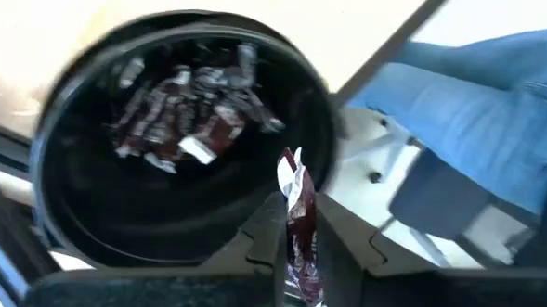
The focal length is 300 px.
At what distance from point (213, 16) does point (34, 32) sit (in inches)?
5.31

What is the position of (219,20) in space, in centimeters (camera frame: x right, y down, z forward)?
(-2.2, -5.5, 12.4)

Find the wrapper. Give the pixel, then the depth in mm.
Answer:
(293, 172), 109 mm

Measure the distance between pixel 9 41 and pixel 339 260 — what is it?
0.229 m

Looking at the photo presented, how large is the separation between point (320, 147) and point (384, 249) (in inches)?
4.47

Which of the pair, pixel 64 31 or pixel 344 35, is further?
pixel 344 35

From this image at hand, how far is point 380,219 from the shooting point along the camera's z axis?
1946 millimetres

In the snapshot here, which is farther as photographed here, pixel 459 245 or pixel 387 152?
pixel 387 152

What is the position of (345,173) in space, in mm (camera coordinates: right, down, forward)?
(382, 108, 1594)

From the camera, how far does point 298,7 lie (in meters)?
0.233

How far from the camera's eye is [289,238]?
0.098 m

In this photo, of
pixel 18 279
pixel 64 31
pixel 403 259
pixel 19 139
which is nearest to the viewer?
pixel 403 259

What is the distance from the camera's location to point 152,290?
0.116ft

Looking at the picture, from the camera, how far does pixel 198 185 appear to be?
21.2cm

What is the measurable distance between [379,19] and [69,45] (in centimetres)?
24.1

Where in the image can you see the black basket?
(84,216)

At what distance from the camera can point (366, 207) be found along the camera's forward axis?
1821 millimetres

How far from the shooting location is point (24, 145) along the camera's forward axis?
209 mm

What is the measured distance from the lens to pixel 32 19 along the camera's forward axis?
18.0 cm
